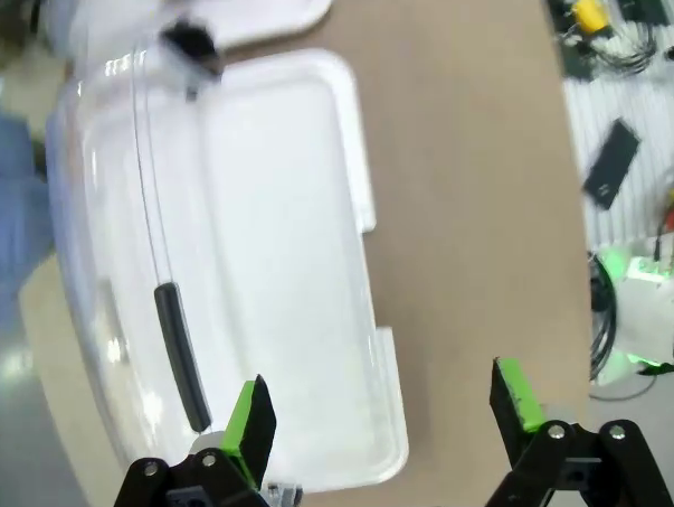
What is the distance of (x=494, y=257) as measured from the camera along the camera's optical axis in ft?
1.367

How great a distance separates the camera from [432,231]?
0.414 metres

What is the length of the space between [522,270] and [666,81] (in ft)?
1.797

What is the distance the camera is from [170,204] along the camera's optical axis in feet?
1.329

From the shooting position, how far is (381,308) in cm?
42.1

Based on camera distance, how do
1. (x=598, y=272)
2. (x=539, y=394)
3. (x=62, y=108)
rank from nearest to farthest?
(x=62, y=108) → (x=539, y=394) → (x=598, y=272)

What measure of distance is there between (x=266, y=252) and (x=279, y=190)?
6.4 centimetres

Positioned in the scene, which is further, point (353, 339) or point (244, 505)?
point (353, 339)

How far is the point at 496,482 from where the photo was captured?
442mm

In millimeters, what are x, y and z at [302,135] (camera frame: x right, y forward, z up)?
(-35, 395, 118)

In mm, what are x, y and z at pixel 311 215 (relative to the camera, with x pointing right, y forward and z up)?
(-26, 405, 38)

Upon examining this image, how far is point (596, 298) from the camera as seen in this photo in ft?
1.752

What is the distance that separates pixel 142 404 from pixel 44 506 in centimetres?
144.6

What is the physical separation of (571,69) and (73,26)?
2.291 feet

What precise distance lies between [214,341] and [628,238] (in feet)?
2.104

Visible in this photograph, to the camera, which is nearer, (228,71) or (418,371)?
(228,71)

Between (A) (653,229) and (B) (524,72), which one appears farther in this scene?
(A) (653,229)

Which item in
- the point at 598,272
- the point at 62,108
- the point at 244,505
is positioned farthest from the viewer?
the point at 598,272

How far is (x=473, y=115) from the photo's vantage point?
1.316ft

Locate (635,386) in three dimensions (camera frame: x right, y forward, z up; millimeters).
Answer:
(555, 580, -245)

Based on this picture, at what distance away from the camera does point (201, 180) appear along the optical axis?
1.319ft

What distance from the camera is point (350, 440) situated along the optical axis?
0.421 metres

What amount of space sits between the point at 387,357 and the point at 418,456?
0.148 metres
